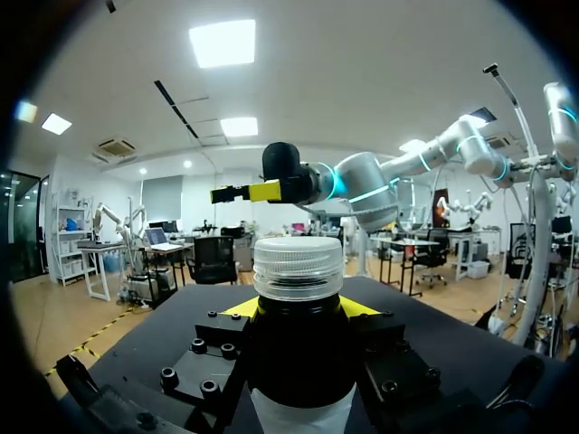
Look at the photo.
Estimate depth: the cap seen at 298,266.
8.2 cm

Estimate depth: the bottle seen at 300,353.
7.6 cm

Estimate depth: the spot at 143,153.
282.1 cm

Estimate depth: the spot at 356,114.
233.5 cm

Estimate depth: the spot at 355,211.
43.5 cm

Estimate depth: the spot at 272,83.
169.0 cm

